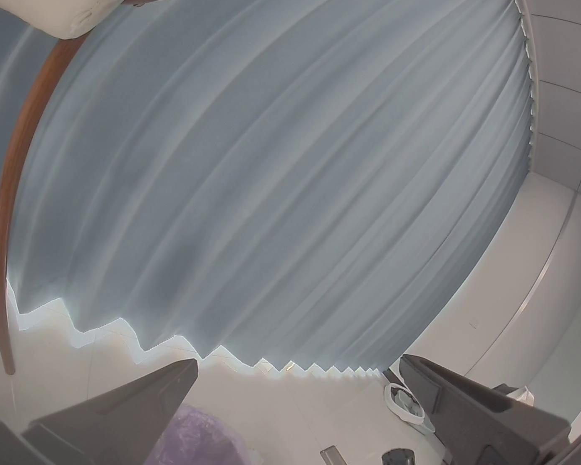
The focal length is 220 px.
1. Compute the depth of the spot at pixel (388, 352) in camera coordinates.
[A] 13.5 inches
[B] 28.4 inches
[C] 59.7 inches
C
2. Which is the more distant of the spot at pixel (462, 186) and the spot at pixel (325, 126)?
[A] the spot at pixel (462, 186)
[B] the spot at pixel (325, 126)
A
3. Judging by depth only, is the spot at pixel (275, 218) nearer to the viewer than the spot at pixel (386, 311)?
[A] No
[B] Yes
B
4. Which is nearer in depth, the spot at pixel (176, 70) or the spot at pixel (256, 244)?
[A] the spot at pixel (176, 70)
[B] the spot at pixel (256, 244)
A
